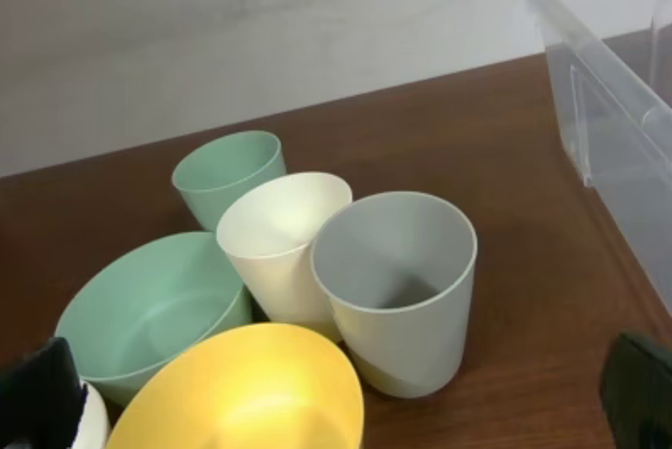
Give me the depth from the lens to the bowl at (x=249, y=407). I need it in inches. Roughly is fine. 11 in
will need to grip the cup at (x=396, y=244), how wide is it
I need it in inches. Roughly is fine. 3 in
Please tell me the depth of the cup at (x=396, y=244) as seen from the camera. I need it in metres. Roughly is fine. 0.29 m
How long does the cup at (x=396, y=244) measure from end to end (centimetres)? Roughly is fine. 10 cm
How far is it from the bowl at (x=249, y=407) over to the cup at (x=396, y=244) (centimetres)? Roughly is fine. 12 cm
